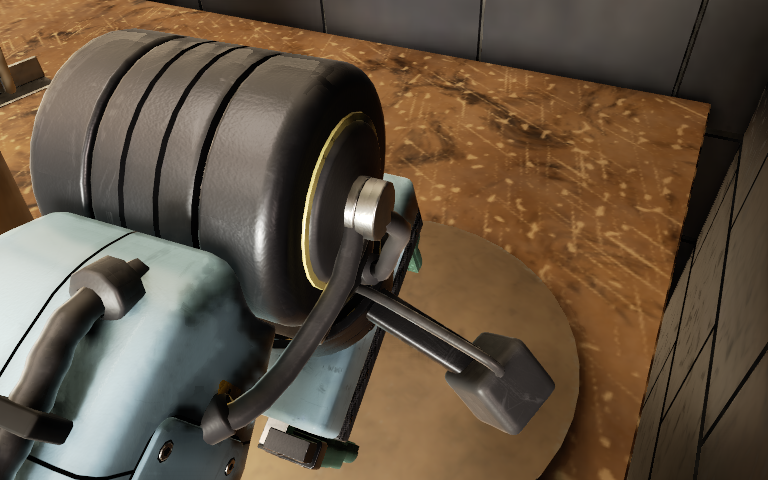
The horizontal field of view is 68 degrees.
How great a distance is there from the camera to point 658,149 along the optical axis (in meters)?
0.714

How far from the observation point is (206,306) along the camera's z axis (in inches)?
4.35

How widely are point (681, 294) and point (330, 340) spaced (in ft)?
2.871

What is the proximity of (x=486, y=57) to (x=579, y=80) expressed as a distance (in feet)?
0.508

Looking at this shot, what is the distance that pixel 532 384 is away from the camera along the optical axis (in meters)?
0.185

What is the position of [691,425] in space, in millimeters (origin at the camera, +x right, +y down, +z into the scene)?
(289, 174, 531)

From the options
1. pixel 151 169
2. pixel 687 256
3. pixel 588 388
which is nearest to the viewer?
pixel 151 169

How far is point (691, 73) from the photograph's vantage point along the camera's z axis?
2.592ft

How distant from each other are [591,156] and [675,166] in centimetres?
9.7

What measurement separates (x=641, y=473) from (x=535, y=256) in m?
0.361

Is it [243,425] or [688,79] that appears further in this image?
[688,79]

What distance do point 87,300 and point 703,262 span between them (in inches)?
33.52

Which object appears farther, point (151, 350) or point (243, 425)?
point (243, 425)

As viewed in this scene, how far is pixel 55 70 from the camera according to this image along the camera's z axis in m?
0.962

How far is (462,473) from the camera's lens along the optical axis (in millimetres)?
388

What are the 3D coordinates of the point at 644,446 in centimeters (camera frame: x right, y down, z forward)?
(35.6, 28.2, 77.4)

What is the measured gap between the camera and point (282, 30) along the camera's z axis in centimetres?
104.9

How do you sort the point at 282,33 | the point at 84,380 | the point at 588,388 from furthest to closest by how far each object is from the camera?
1. the point at 282,33
2. the point at 588,388
3. the point at 84,380

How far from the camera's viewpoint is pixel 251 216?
0.375 ft

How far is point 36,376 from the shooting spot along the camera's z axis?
9.1 cm

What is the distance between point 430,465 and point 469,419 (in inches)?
1.77

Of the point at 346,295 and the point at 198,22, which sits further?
the point at 198,22

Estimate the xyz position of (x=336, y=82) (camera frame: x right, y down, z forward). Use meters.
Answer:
(-0.011, -0.035, 0.125)
